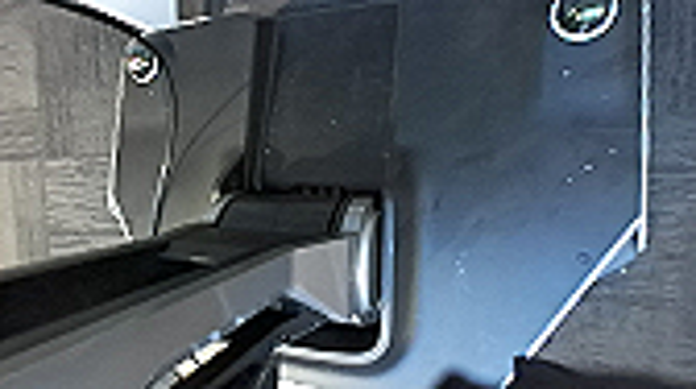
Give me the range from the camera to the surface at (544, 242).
I'd say 13.8 inches.
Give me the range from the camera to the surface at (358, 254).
I'd say 12.9 inches.
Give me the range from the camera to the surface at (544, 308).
I'd say 13.8 inches.
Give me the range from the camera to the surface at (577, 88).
I'd say 13.7 inches.
